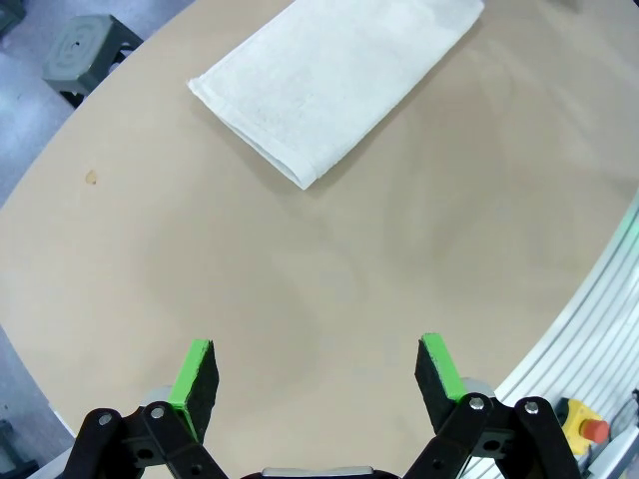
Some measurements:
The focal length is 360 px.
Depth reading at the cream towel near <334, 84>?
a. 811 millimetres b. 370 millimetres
b
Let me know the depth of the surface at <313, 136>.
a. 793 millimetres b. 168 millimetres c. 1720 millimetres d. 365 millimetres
d
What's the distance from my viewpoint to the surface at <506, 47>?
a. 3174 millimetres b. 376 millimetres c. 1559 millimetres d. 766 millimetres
b
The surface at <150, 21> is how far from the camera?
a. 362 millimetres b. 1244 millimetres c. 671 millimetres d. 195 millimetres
b
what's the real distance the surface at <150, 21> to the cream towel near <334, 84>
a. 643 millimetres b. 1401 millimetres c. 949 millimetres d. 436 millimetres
b
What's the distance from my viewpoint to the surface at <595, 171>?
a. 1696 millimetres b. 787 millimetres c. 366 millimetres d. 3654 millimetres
c
